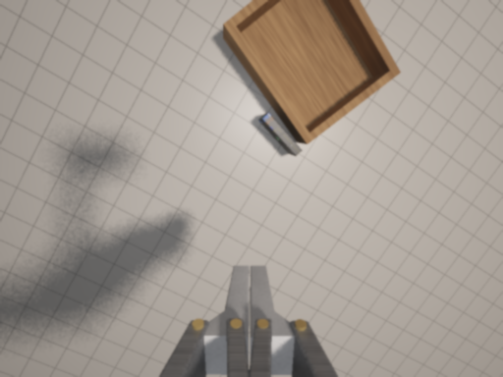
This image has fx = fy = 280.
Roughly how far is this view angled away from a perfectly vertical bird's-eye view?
13 degrees.

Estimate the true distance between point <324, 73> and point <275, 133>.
10 centimetres.

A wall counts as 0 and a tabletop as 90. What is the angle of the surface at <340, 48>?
90 degrees.

